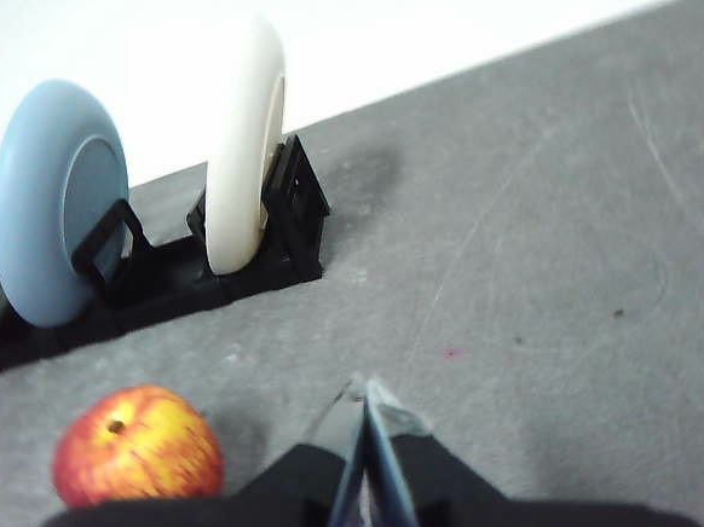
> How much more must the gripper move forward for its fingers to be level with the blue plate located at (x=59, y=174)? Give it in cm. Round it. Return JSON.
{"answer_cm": 28}
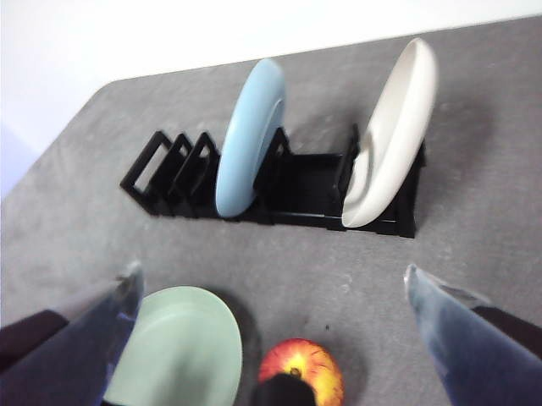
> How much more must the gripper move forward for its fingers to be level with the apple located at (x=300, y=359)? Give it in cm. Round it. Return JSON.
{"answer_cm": 14}
